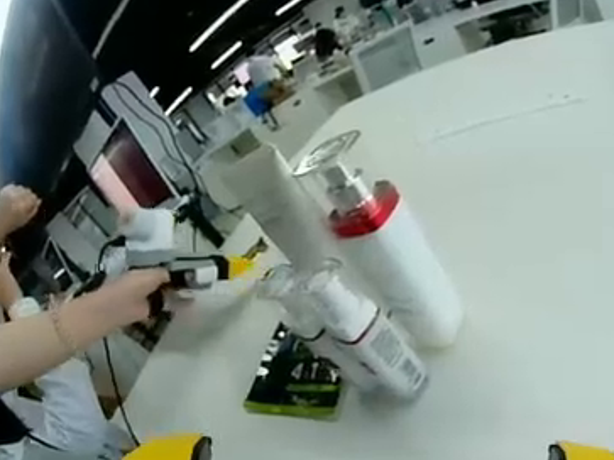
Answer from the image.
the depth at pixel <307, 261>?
By my estimate, pixel <307, 261> is 24 centimetres from the camera.
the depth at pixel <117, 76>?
By my estimate, pixel <117, 76> is 431 centimetres from the camera.
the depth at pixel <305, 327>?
By my estimate, pixel <305, 327> is 21 centimetres from the camera.
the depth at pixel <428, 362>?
By my estimate, pixel <428, 362> is 24 centimetres from the camera.
